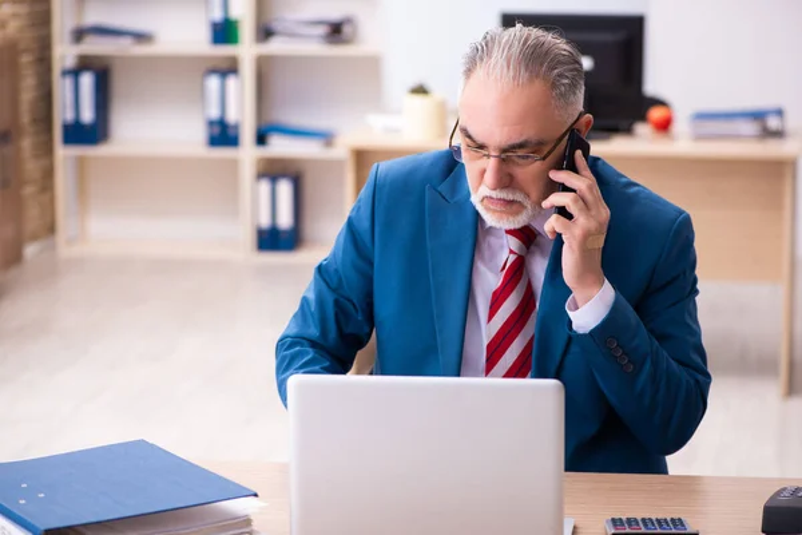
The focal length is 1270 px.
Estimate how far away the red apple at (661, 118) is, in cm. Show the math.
Edges: (659, 104), (659, 133)
Real size: about 9.9 cm
Apparent size = 133 - 104 = 29 px
Depth = focal length * real size / apparent size = 1270 * 9.9 / 29 = 433.6 cm
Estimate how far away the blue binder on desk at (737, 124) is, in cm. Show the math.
Edges: (690, 124), (783, 121)
Real size: about 31.7 cm
Apparent size = sqrt((783 - 690)^2 + (124 - 121)^2) = 93 px
Depth = focal length * real size / apparent size = 1270 * 31.7 / 93 = 432.9 cm
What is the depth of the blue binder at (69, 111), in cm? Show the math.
Edges: (69, 69), (69, 144)
Real size: about 36.6 cm
Apparent size = 144 - 69 = 75 px
Depth = focal length * real size / apparent size = 1270 * 36.6 / 75 = 619.8 cm
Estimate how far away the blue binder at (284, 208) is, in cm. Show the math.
Edges: (286, 175), (286, 250)
Real size: about 36.5 cm
Apparent size = 250 - 175 = 75 px
Depth = focal length * real size / apparent size = 1270 * 36.5 / 75 = 618.1 cm
